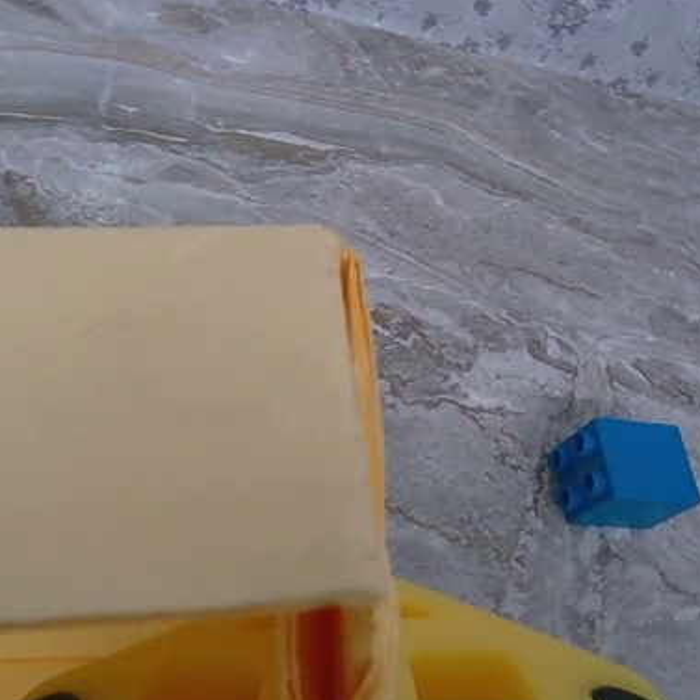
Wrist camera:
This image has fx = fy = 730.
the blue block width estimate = 0.051 meters.
